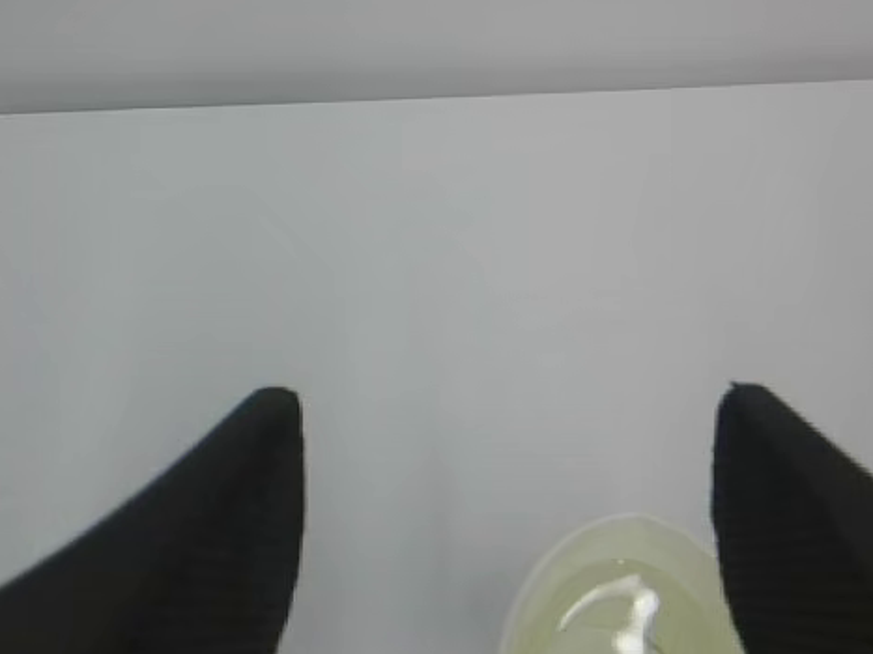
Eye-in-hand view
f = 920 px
The lateral and vertical move bringing the gripper in line with the paper cup near <623, 625> is 3.9 centimetres right and 15.8 centimetres down.
The image puts the paper cup near <623, 625> at a depth of 29.8 centimetres.
